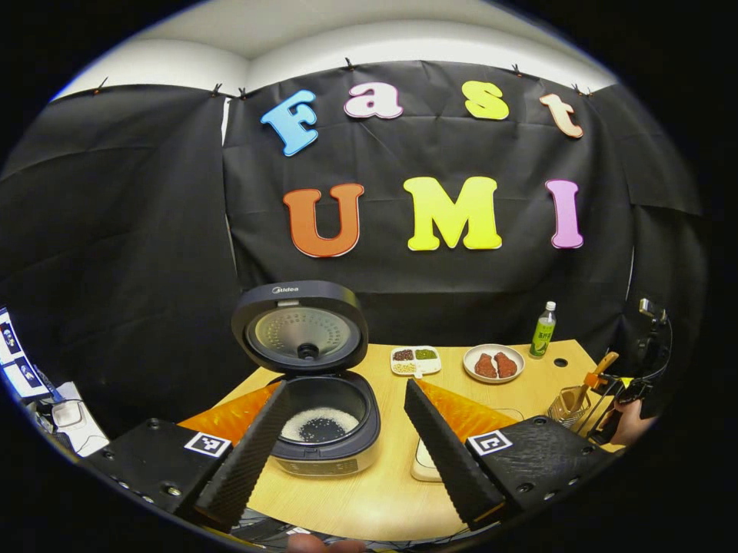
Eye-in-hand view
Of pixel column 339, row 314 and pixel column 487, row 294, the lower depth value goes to pixel column 339, row 314.
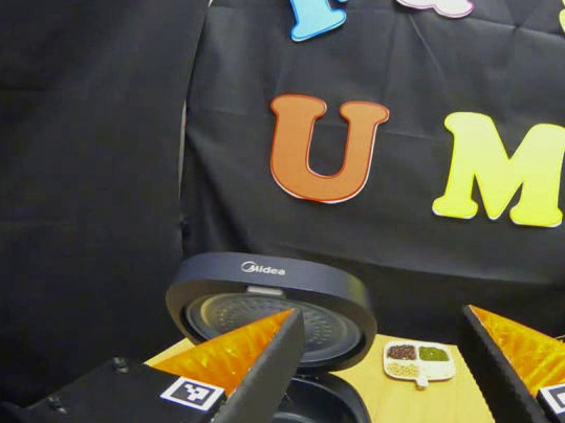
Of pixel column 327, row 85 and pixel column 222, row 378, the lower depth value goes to pixel column 222, row 378.
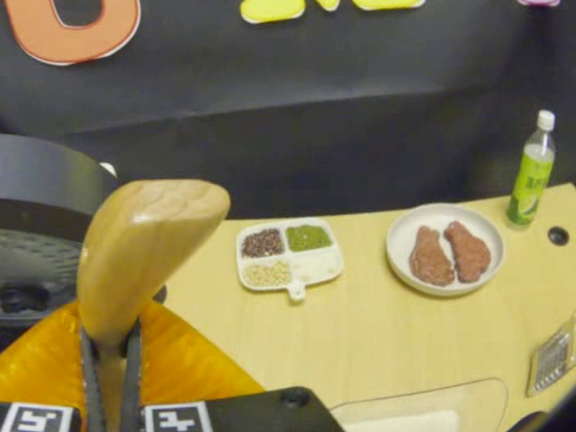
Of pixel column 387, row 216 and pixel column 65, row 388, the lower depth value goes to pixel column 65, row 388.
